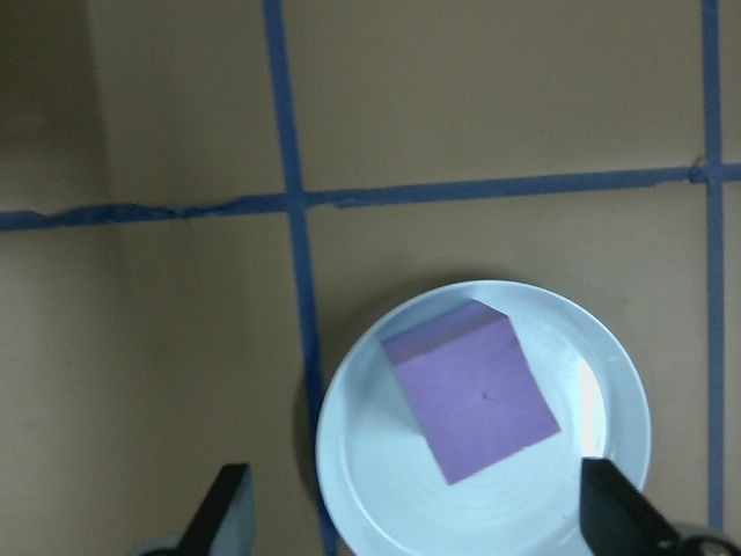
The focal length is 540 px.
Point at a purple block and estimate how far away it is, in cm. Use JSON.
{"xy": [470, 388], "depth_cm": 26.4}
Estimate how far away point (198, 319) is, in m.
0.294
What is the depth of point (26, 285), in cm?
28.8
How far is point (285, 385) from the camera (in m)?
0.302
